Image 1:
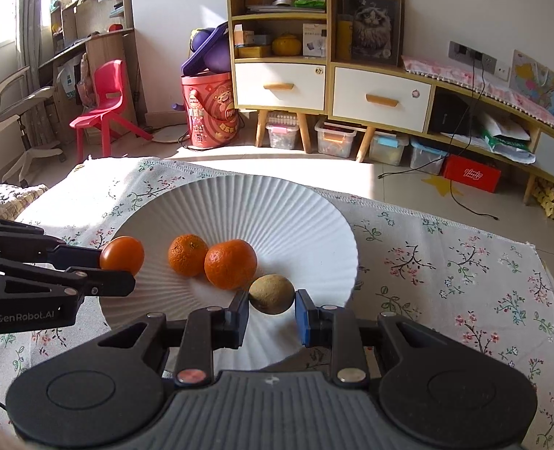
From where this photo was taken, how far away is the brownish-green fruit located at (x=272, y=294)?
about 0.136 meters
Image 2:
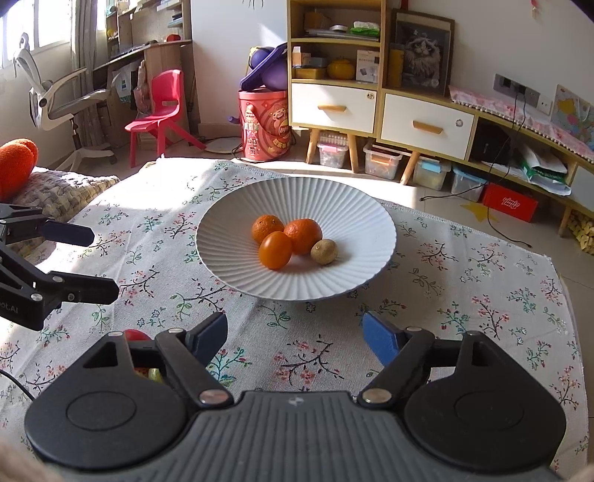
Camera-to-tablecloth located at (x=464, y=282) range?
about 0.279 meters
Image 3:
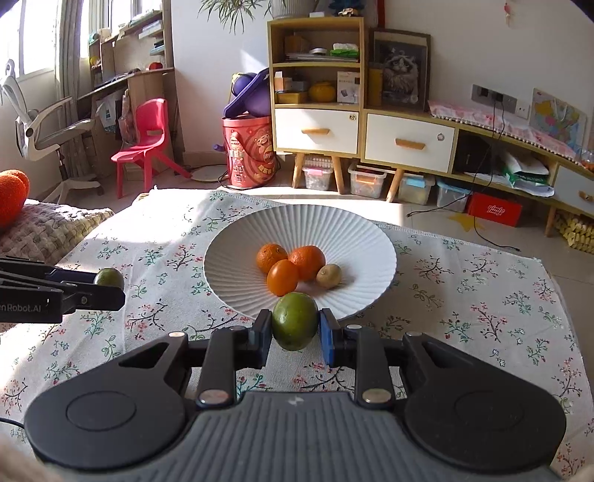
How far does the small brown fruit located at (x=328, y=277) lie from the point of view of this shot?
about 0.278 meters
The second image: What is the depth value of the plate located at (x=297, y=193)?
about 0.355 meters
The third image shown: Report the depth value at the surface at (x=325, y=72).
about 1.064 meters
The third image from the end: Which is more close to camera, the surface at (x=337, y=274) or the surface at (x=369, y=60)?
the surface at (x=337, y=274)
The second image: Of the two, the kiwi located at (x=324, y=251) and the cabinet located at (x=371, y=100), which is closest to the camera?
the kiwi
